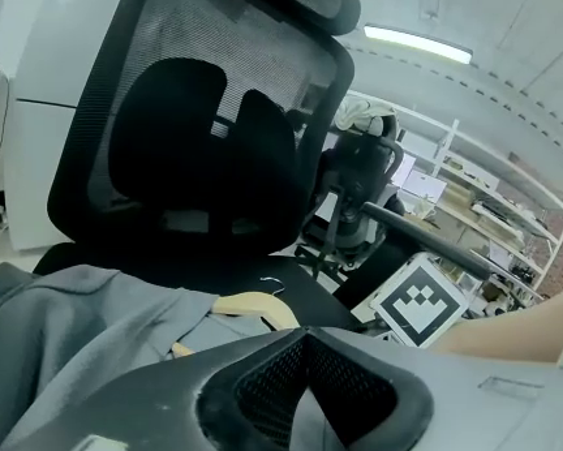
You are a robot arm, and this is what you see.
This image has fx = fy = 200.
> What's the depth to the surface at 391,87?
The depth is 2328 mm.
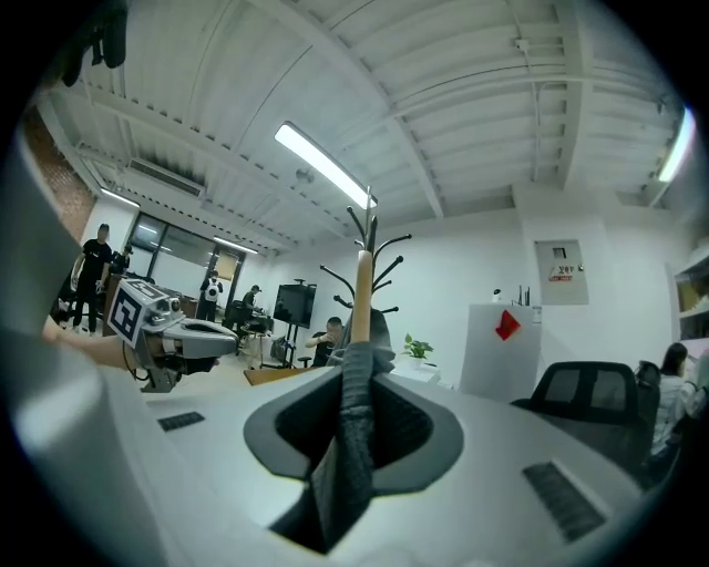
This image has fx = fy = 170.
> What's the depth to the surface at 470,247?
The depth is 1631 mm.
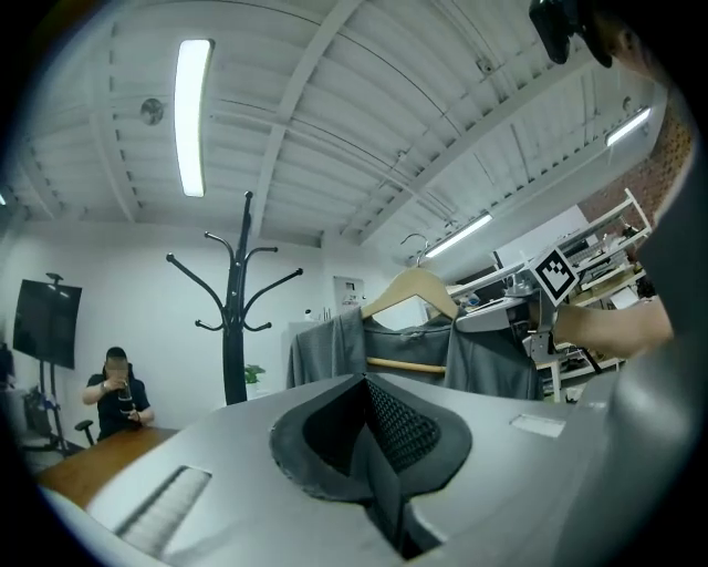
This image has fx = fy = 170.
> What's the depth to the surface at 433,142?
The depth is 1254 mm.
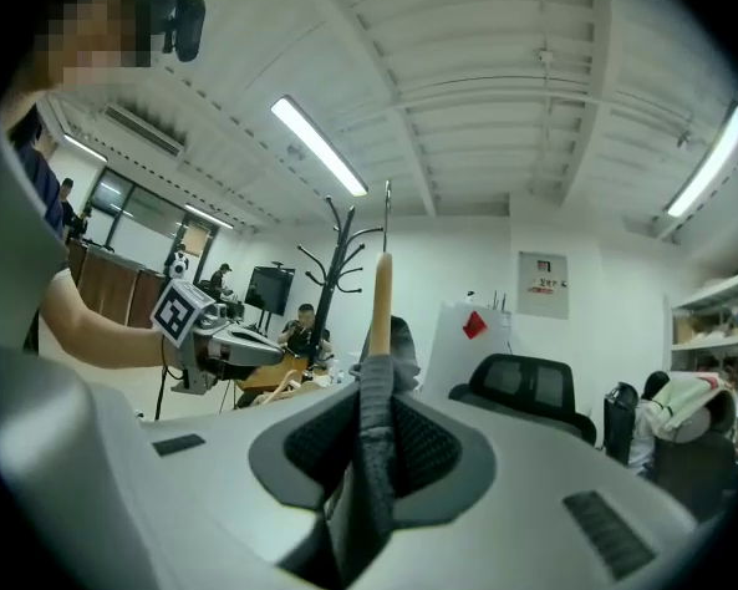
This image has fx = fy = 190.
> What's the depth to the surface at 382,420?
The depth is 85 mm.
